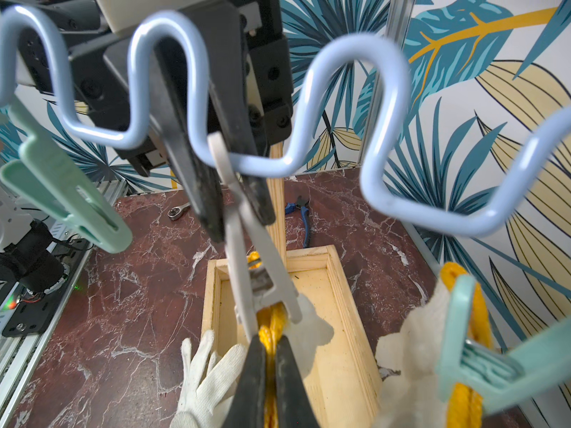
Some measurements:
Prompt: Give the depth of the white clip at [258, 288] relative to the camera. Round it.
Response: 0.09 meters.

Prompt: Give the depth of the spot at pixel [26, 402] relative to the camera. Round it.
Response: 0.34 meters.

Prompt: Is the separation between the spot at pixel [411, 294] and the camera under 0.74 meters? Write 1 for yes and 0 for no.
Response: 1

Prompt: I'd like to know the distance between the white clip at [258, 288] and the spot at pixel [530, 310]. Round it.
Response: 0.45 meters.

Prompt: Which is farther away in this picture, the spot at pixel [141, 267] or the spot at pixel [52, 374]?
Response: The spot at pixel [141, 267].

Prompt: I need to know which of the spot at pixel [153, 318] and the spot at pixel [530, 310] is farther from the camera.
Response: The spot at pixel [153, 318].

Prompt: Tell me the distance from the viewpoint to the spot at pixel [520, 307]. Round it.
Response: 0.37 meters.

